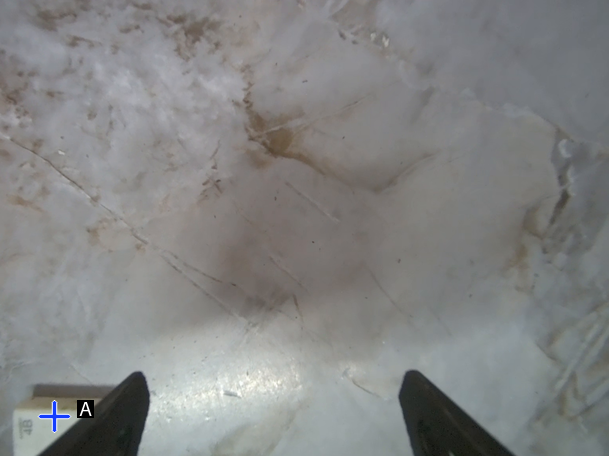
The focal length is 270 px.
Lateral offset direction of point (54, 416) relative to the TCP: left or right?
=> Left.
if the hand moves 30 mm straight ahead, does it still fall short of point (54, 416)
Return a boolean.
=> False
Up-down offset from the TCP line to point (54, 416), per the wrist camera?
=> Down: 39 mm.
